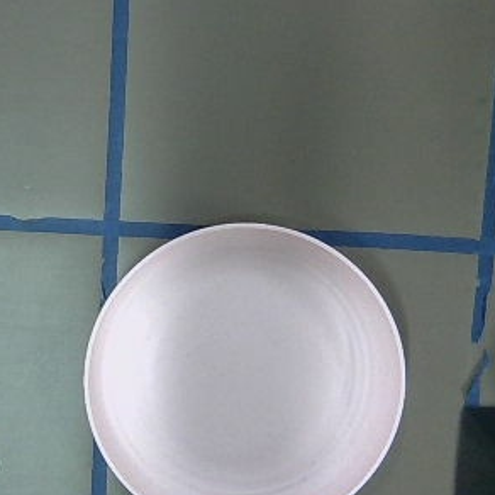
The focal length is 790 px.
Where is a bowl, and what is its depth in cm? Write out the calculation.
Pixel: (244, 363)
Opposite edges: (85, 380), (404, 380)
Size in the image = 404 - 85 = 319 px
Real size ~ 19.6 cm
Depth = focal length * real size / size in the image = 790 * 19.6 / 319 = 48.5 cm
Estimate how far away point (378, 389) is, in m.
0.497
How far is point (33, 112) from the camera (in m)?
0.496
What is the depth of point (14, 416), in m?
0.517
